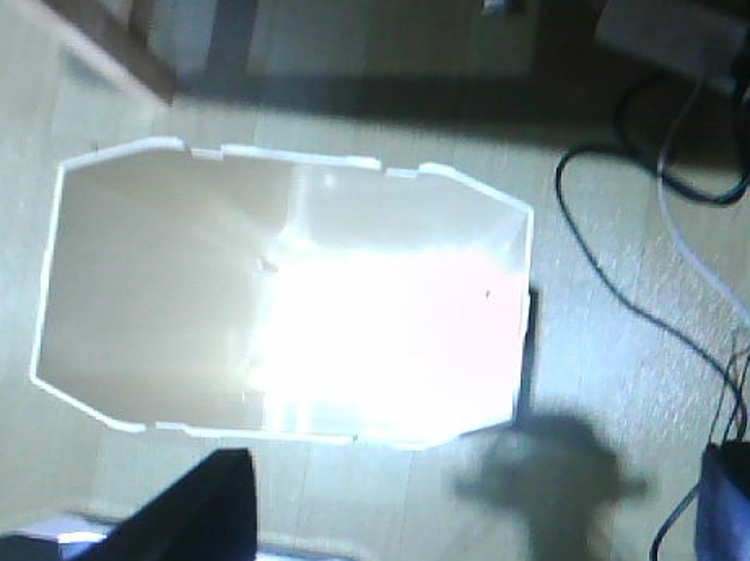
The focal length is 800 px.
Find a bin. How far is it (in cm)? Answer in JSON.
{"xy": [163, 265], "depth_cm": 72.5}
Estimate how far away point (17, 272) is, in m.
0.97
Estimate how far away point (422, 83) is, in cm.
101.3
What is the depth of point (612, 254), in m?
0.98
